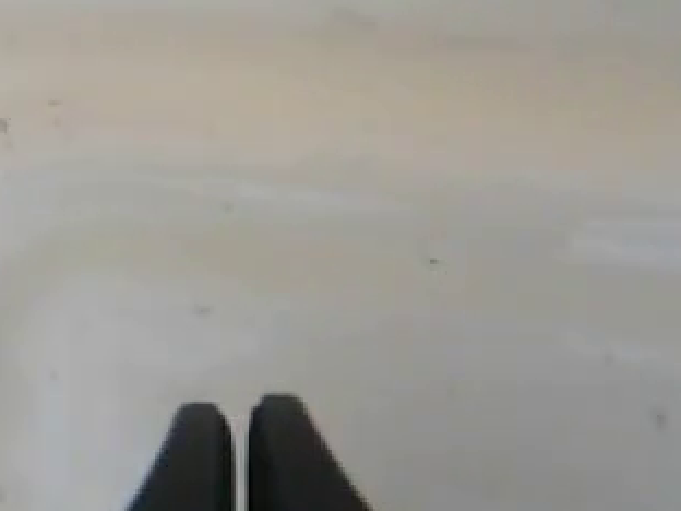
Euclidean distance the point at (125, 433) to the point at (204, 335) (inches):
0.8
range to the point at (638, 177) (inches):
5.7
nearer to lens (the point at (300, 422) / the point at (204, 335)):
point at (300, 422)
depth at the point at (557, 241) (inches):
5.7
measured depth of the point at (618, 29) (inches):
5.6
